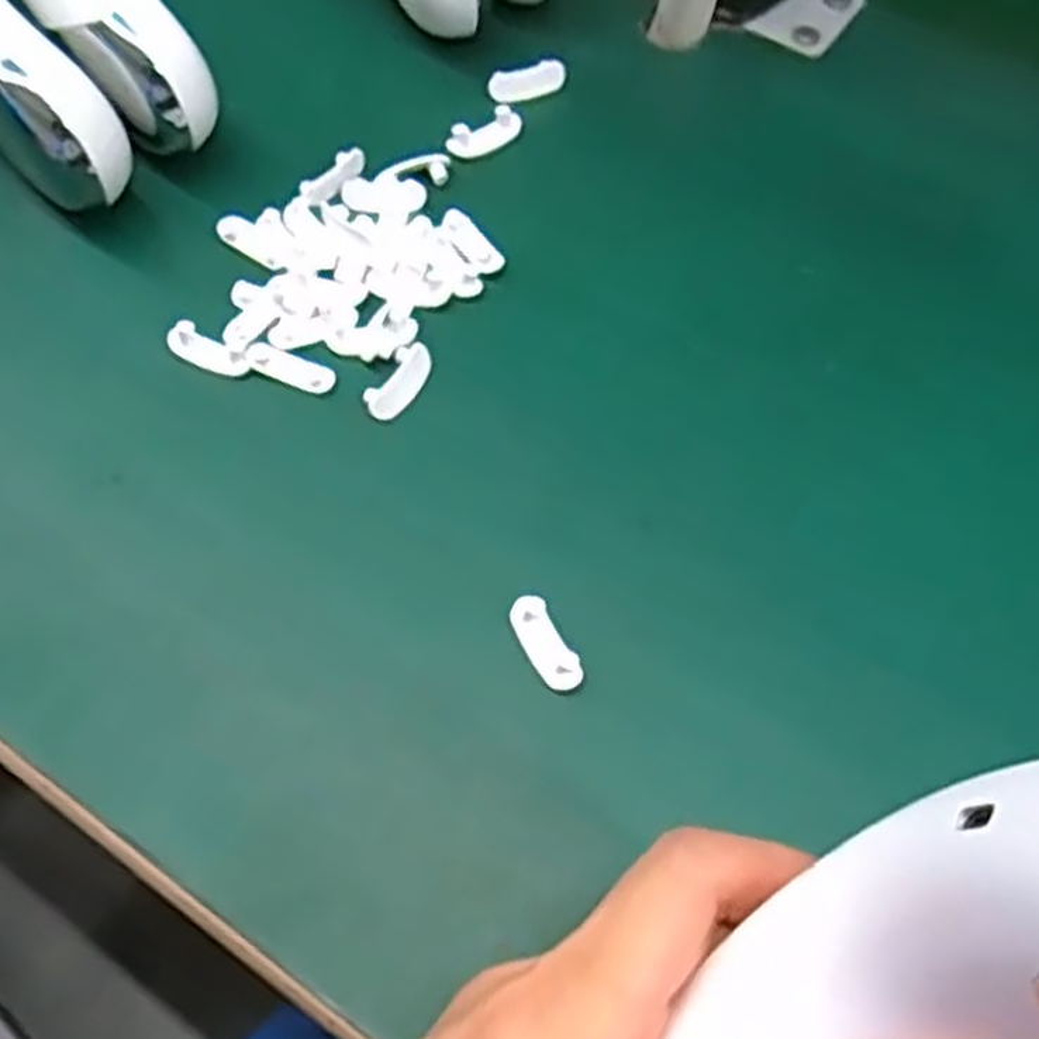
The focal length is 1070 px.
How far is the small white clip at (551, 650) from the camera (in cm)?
28.3
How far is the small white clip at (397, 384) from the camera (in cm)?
32.3
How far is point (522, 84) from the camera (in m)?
0.381
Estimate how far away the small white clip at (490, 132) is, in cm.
36.9
